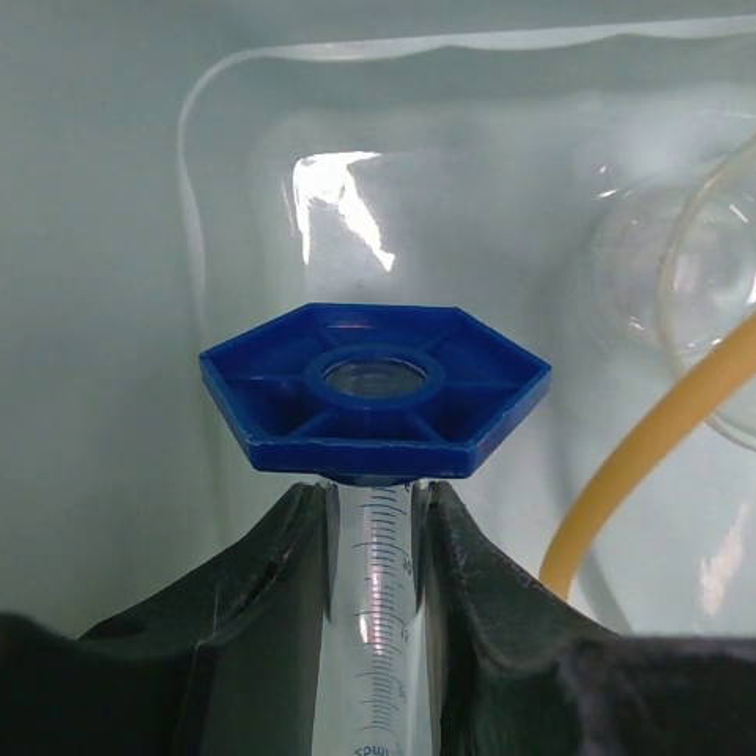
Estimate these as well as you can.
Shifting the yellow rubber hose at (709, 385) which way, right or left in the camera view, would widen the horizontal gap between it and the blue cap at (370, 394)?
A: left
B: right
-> B
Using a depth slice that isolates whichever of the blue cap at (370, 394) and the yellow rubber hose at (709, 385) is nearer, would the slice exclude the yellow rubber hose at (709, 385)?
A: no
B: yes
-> B
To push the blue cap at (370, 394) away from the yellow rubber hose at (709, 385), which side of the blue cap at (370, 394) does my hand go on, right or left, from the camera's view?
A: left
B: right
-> B
